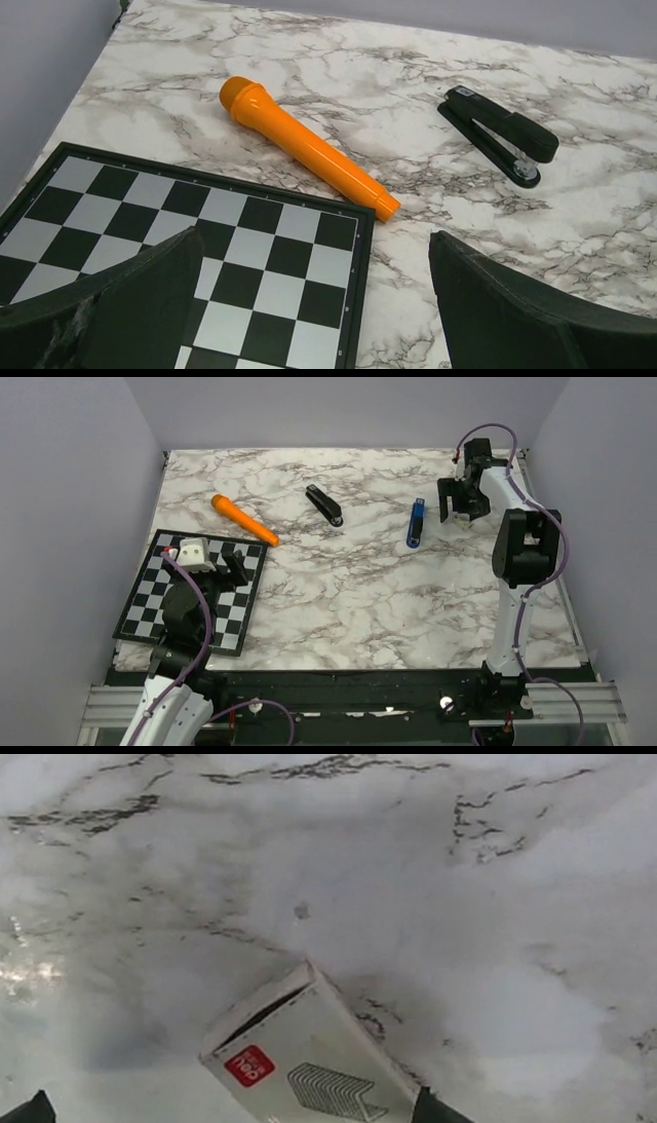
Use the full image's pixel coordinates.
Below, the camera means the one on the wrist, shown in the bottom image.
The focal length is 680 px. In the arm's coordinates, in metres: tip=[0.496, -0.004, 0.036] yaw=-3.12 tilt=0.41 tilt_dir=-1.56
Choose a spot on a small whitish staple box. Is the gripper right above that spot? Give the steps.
Small whitish staple box: pixel (315, 1087)
Going straight down, the gripper lands at: (232, 1105)
Offset right in the picture ≈ 0.018 m
Offset up in the picture ≈ 0.005 m
Picture right, in the arm's axes = (cos(yaw), sin(yaw)) = (cos(-3.12), sin(-3.12)) = (-1.000, -0.022)
Picture up, in the arm's axes = (-sin(yaw), cos(yaw)) = (0.022, -1.000)
Move = offset right × picture right + offset up × picture up = 0.018 × (-1.000, -0.022) + 0.005 × (0.022, -1.000) = (-0.018, -0.005) m
New position = tip + move = (0.496, -0.004) + (-0.018, -0.005) = (0.478, -0.009) m
Length of the move = √((-0.018)² + (-0.005)²) = 0.019 m
Lined up (within 0.02 m)? 0.019 < 0.02, so yes
